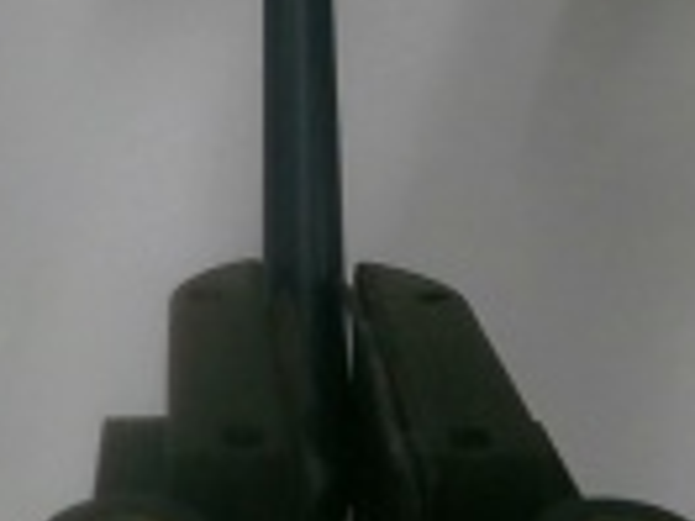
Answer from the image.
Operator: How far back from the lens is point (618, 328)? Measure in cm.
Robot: 18.9
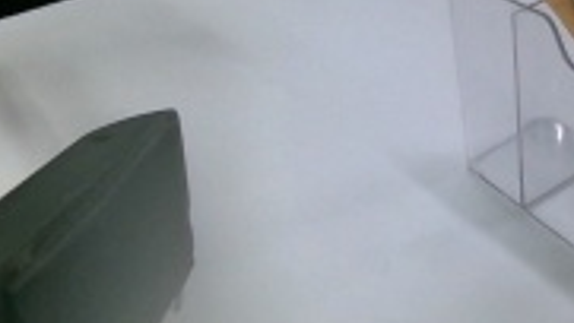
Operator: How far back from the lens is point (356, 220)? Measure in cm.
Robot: 30.5
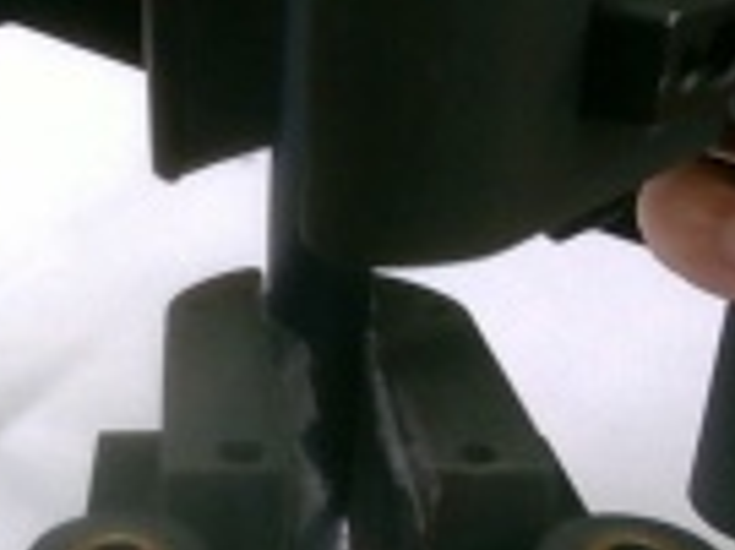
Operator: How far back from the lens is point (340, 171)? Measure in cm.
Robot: 7.8
